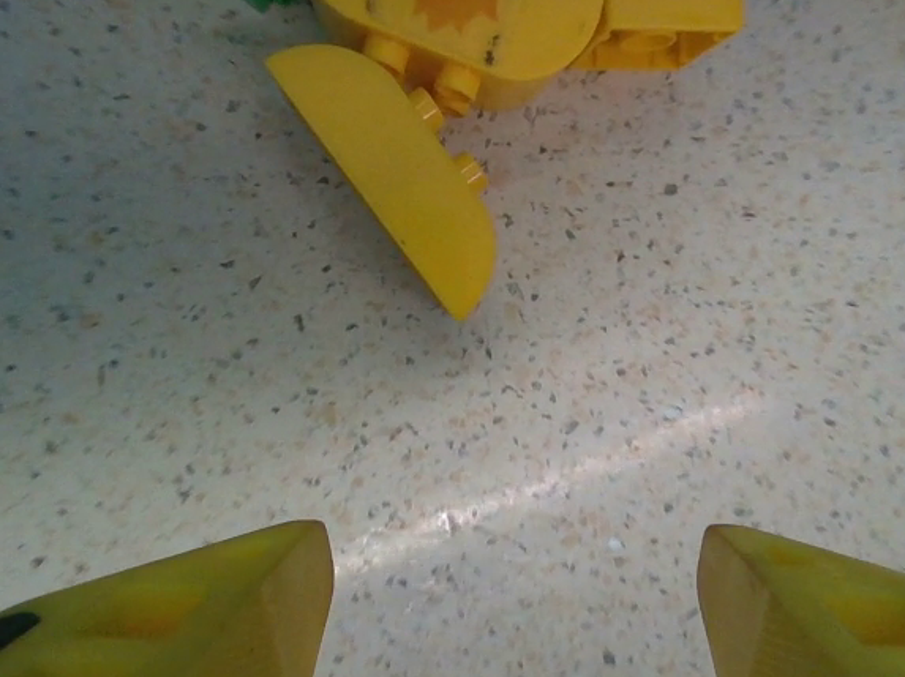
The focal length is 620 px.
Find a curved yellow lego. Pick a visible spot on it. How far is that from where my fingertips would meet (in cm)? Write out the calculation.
Where the fingertips would meet: pixel (513, 557), depth ~ 9.3 cm
Curved yellow lego: pixel (395, 175), depth ~ 12.3 cm
Forward = object depth - fingertip depth = 12.3 - 9.3 = 3.0 cm
Right of the fingertips ~ -2.3 cm
Down from the fingertips ~ -6.6 cm
Distance = sqrt(forward**2 + right**2 + down**2) = sqrt(3.0**2 + (-2.3)**2 + (-6.6)**2) = 7.6 cm
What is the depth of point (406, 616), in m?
0.168
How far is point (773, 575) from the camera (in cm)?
7.2
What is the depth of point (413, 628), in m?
0.169
